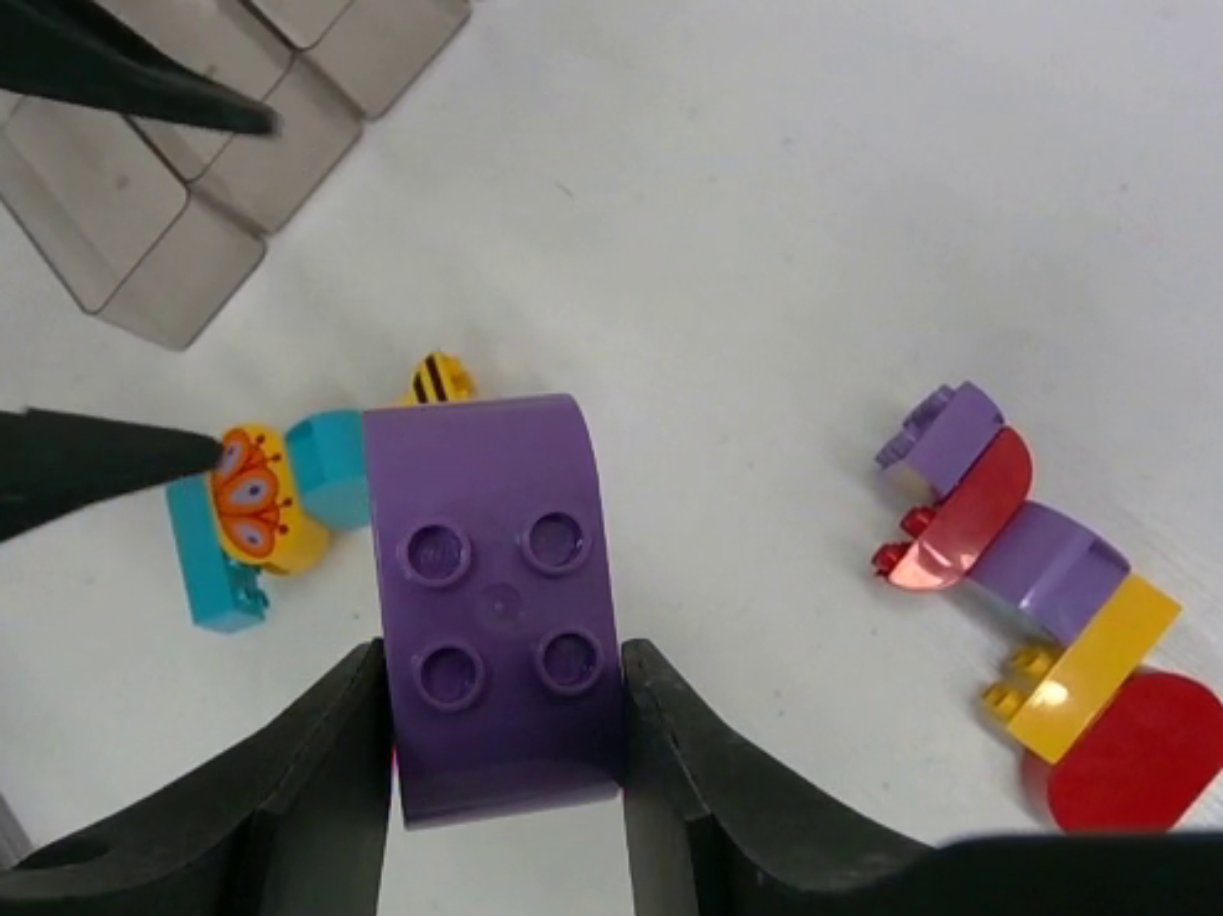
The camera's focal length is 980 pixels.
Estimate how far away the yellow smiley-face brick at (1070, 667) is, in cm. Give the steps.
Actual span ≈ 6.3 cm
Edge pixels: (1014, 733), (1146, 579)
Span in pixels = √((1146 - 1014)² + (733 - 579)²) = 203 px
Depth = focal length · actual span / span in pixels = 980 · 6.3 / 203 = 30.4 cm
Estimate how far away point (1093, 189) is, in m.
0.36
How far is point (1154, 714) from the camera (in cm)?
30.4
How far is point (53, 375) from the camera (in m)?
0.54
